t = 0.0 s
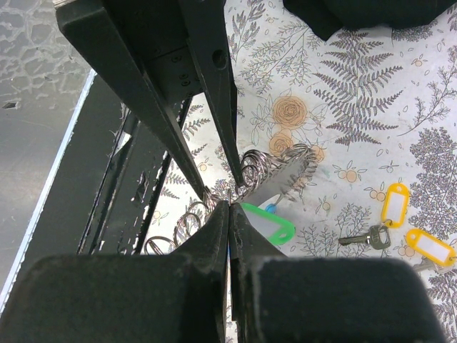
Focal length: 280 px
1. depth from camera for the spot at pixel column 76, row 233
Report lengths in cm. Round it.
31 centimeters, roughly.
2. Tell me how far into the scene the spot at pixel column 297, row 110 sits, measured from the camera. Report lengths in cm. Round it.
32 centimeters from the camera.
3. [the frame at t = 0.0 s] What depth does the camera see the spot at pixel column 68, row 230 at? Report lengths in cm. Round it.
The depth is 31 centimeters.
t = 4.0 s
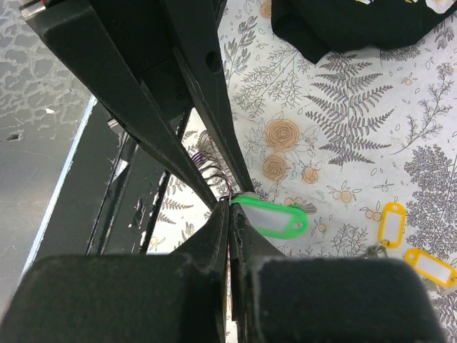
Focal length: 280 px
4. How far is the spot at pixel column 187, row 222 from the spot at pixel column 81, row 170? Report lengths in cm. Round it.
I'd say 15 centimeters.
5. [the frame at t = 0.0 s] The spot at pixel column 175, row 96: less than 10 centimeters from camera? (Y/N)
N
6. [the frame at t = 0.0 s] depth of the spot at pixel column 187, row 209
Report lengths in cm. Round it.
Estimated at 31 centimeters.
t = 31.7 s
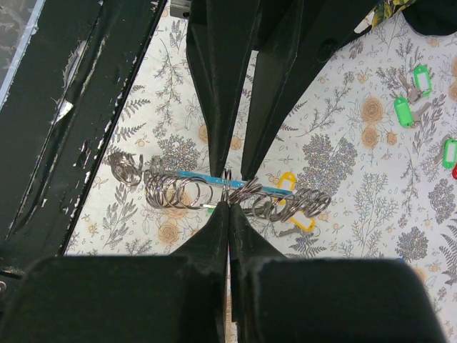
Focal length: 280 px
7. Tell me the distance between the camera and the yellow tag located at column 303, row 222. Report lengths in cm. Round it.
Depth: 41 centimeters.
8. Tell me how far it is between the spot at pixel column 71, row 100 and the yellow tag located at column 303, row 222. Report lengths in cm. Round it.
approx 36 centimeters
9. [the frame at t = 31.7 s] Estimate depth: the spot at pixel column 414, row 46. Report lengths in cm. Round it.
Depth: 44 centimeters.
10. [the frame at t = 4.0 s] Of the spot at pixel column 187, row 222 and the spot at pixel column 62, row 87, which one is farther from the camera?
Farther: the spot at pixel column 62, row 87
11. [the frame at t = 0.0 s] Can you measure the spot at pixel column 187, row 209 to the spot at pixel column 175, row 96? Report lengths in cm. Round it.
approx 15 centimeters
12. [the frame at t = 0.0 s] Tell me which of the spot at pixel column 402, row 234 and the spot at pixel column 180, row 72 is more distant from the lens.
The more distant is the spot at pixel column 402, row 234.
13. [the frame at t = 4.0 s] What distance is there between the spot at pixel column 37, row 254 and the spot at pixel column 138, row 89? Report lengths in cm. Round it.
It comes to 30 centimeters.
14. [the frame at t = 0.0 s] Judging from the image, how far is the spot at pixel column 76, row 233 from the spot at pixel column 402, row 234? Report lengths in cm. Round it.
Around 35 centimeters, point to point.
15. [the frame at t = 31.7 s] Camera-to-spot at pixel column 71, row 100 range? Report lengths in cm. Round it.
It's roughly 35 centimeters from the lens.
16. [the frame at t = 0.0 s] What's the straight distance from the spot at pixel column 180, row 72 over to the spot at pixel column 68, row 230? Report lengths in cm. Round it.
It comes to 24 centimeters.
